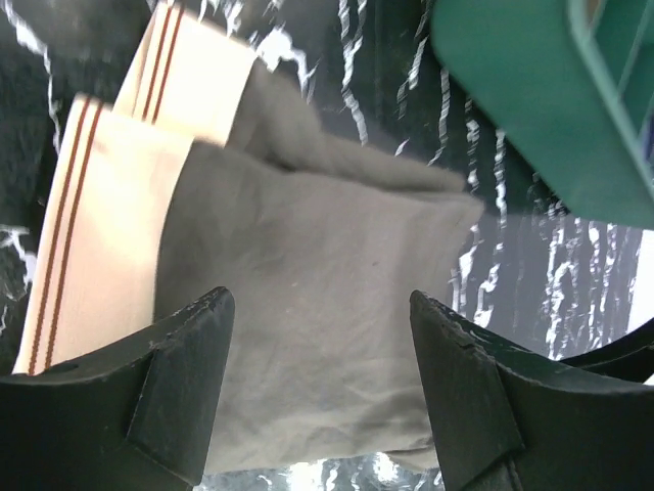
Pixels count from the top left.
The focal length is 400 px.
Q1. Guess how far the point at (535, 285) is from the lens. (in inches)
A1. About 14.8 in.

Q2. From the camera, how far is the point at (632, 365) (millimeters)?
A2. Depth: 218 mm.

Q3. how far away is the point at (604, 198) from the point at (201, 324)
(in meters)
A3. Roughly 0.336 m in a straight line.

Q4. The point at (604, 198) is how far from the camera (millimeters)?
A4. Roughly 317 mm.

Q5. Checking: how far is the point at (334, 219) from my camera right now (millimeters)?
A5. Approximately 197 mm.

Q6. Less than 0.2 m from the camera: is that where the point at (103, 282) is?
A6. Yes.

